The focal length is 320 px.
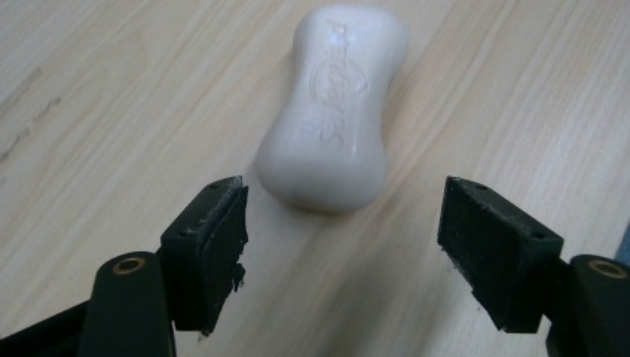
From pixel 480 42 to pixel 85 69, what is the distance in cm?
21.3

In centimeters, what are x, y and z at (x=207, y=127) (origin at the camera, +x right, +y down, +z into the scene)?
(-5.4, -2.6, 16.1)

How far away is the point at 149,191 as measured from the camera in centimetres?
15.5

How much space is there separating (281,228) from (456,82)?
0.106m

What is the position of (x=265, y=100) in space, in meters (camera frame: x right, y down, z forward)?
(-0.025, -0.039, 0.162)

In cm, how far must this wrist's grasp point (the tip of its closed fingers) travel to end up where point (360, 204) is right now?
1.1

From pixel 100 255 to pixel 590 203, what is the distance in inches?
8.42

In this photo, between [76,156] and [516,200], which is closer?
[516,200]

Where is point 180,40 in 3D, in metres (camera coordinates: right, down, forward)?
(-0.075, -0.077, 0.180)

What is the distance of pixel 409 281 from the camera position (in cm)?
12.9

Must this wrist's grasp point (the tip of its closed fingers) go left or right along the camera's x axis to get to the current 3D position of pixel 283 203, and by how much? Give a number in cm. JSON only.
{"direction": "left", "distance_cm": 2.4}

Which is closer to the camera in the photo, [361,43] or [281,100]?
[361,43]

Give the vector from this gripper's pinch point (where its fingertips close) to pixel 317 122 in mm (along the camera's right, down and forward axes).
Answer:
(-9, -28, 5)

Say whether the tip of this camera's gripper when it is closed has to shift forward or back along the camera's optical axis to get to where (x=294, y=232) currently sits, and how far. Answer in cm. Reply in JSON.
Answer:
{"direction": "forward", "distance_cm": 2.7}

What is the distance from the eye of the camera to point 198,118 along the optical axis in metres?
0.163

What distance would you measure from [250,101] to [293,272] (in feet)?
0.282

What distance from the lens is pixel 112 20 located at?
0.626 ft

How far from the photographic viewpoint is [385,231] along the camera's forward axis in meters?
0.136

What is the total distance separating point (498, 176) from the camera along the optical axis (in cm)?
13.7

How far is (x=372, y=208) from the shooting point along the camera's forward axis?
13.9 cm

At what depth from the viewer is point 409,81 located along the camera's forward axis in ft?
0.508

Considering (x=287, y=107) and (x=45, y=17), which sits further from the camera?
(x=45, y=17)

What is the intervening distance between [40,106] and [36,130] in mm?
15

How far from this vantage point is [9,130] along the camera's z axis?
0.578 feet

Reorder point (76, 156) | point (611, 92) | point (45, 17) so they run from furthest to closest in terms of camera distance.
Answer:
point (45, 17) → point (76, 156) → point (611, 92)

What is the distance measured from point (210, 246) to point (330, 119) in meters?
0.067

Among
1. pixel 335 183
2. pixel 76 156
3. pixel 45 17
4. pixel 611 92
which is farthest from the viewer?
pixel 45 17
